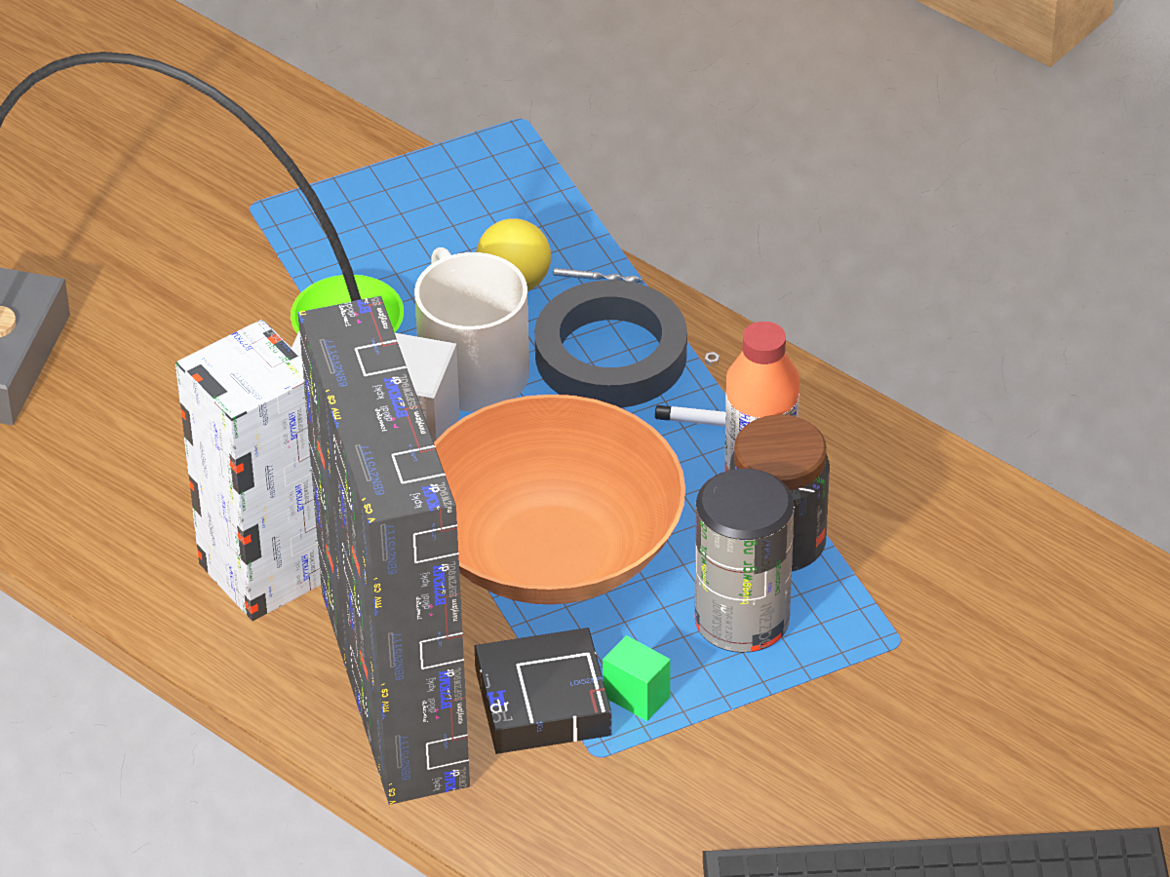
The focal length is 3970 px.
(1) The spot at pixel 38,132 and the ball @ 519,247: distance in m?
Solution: About 0.43 m.
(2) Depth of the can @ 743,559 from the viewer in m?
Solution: Around 2.66 m.
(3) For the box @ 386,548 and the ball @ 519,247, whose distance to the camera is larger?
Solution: That's the ball.
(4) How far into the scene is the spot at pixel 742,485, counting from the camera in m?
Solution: It's 2.68 m away.
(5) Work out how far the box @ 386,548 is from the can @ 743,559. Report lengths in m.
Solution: 0.30 m or so.
